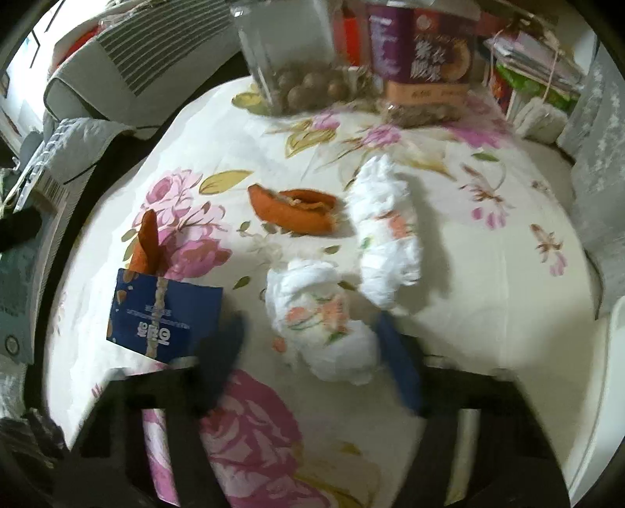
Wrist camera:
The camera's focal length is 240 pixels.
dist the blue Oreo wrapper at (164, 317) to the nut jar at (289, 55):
236 mm
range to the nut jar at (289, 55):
163 mm
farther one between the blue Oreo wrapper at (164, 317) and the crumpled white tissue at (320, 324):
the blue Oreo wrapper
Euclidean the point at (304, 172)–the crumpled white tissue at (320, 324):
119 mm
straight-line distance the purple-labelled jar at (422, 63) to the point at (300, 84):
126 mm
